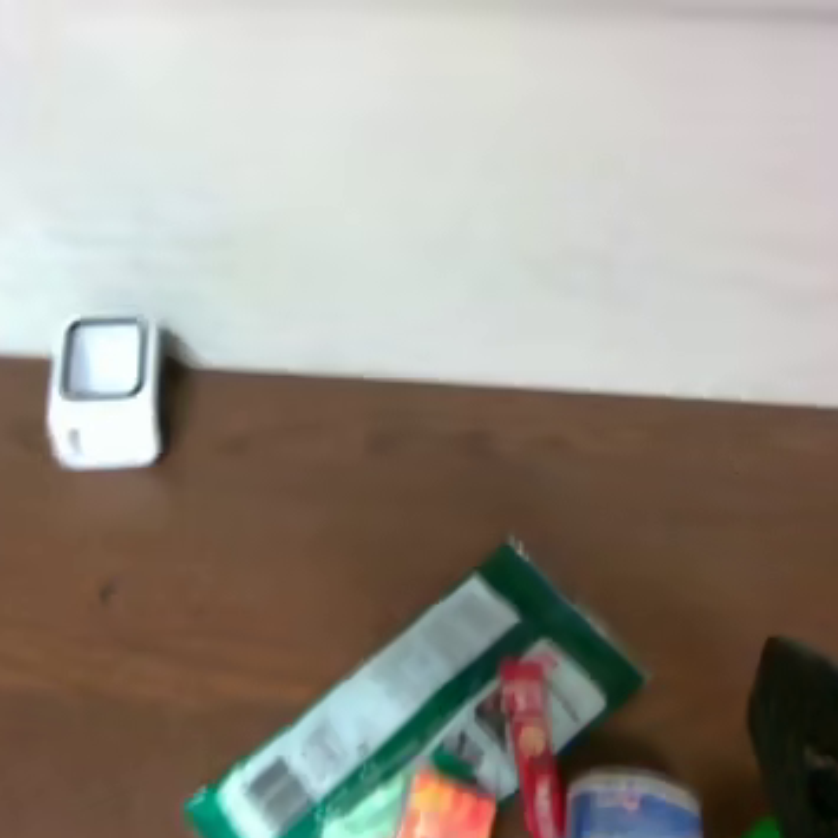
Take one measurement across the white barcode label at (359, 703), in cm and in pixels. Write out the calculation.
True size ≈ 4.5 cm
Edges: (342, 684), (388, 735)
Size in pixels = √((388 − 342)² + (735 − 684)²) = 69 px
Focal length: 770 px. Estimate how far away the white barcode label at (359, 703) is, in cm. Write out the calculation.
Distance from the camera = focal length × true size ÷ size in pixels = 770 × 4.5 ÷ 69 = 50.2 cm
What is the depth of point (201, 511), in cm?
65.2
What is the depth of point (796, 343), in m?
0.712
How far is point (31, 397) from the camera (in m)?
0.746
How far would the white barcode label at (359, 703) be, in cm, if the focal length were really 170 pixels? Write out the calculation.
Distance from the camera = focal length × true size ÷ size in pixels = 170 × 4.5 ÷ 69 = 11.1 cm
